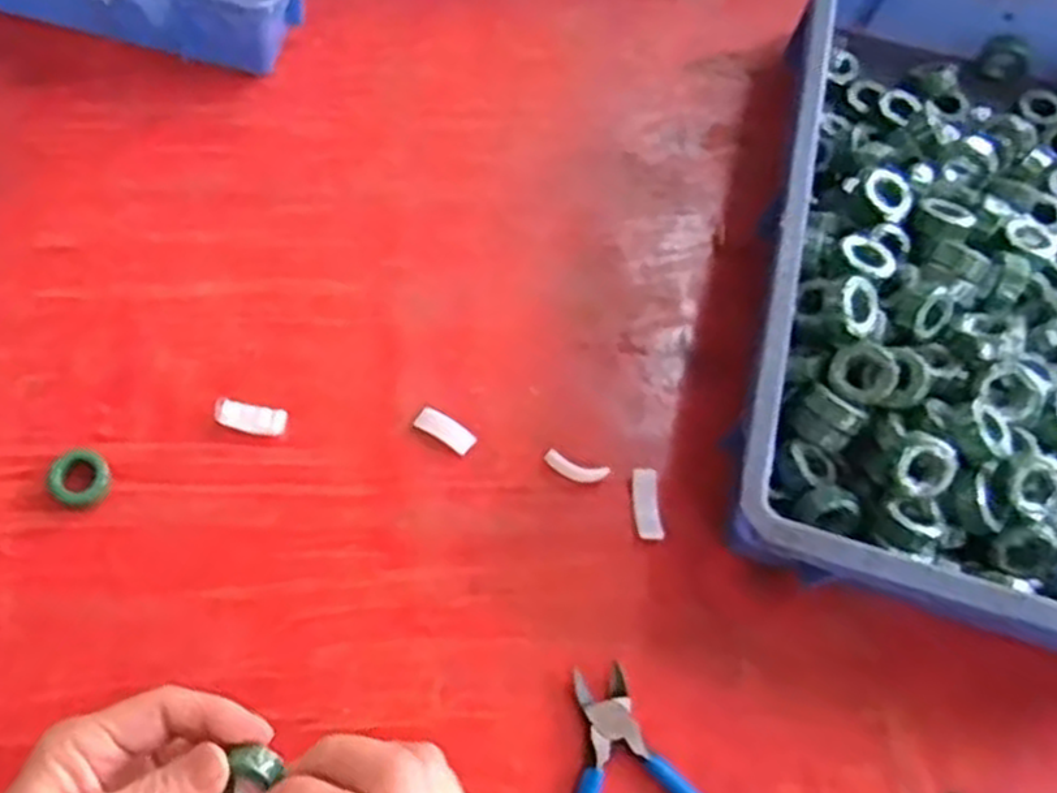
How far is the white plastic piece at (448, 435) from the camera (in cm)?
52.8
